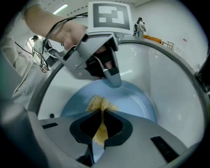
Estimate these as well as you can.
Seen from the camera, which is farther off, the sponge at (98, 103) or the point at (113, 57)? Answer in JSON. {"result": "sponge at (98, 103)"}
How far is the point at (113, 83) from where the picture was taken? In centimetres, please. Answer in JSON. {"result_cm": 11.5}
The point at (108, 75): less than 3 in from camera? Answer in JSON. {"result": false}
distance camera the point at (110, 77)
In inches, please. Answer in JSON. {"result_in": 4.0}
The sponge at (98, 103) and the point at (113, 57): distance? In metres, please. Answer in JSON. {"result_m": 0.102}
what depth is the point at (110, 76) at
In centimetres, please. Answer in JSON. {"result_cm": 10.0}
